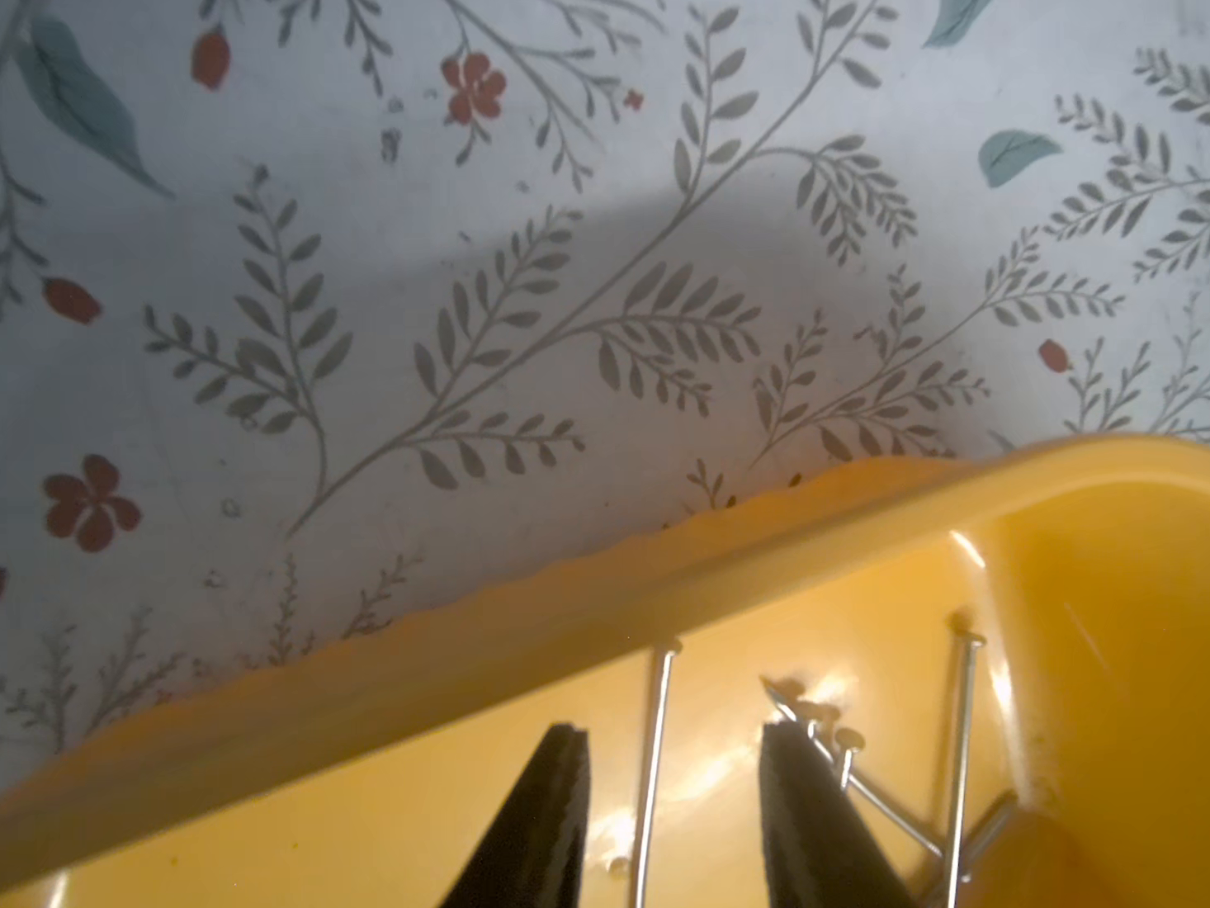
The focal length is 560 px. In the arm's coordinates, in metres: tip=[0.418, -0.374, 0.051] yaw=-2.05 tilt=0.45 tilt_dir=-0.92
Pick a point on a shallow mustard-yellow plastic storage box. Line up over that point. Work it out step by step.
Shallow mustard-yellow plastic storage box: pixel (1056, 546)
Spot straight below the gripper: (639, 666)
Error right in the picture ≈ 0.088 m
Error up in the picture ≈ 0.026 m
Picture right, in the arm's axes = (cos(yaw), sin(yaw)) = (cos(-2.05), sin(-2.05)) = (-0.461, -0.887)
Picture up, in the arm's axes = (-sin(yaw), cos(yaw)) = (0.887, -0.461)
Move = error right × picture right + error up × picture up = 0.088 × (-0.461, -0.887) + 0.026 × (0.887, -0.461) = (-0.018, -0.090) m
New position = tip + move = (0.418, -0.374) + (-0.018, -0.090) = (0.400, -0.464) m
Length of the move = √((-0.018)² + (-0.090)²) = 0.092 m
Lined up already (within 0.02 m)? 0.092 ≥ 0.02, so no
